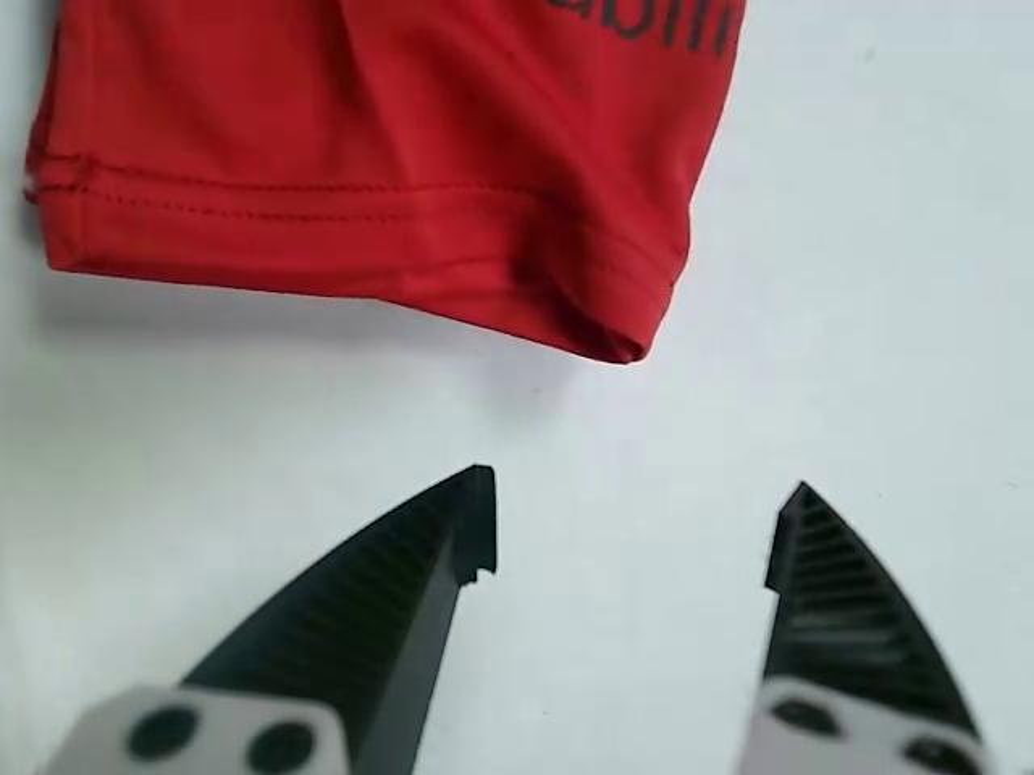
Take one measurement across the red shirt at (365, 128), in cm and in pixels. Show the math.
Actual size ≈ 12.9 cm
Edge pixels: (50, 76), (695, 184)
Apparent size = sqrt((695 - 50)^2 + (184 - 76)^2) = 654 px
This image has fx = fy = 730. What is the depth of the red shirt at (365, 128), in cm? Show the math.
Distance = focal length * actual size / apparent size = 730 * 12.9 / 654 = 14.4 cm
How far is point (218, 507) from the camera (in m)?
0.171
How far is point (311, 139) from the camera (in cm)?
14.2
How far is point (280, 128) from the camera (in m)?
0.141
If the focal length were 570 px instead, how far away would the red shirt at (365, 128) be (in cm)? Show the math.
Distance = focal length * actual size / apparent size = 570 * 12.9 / 654 = 11.2 cm
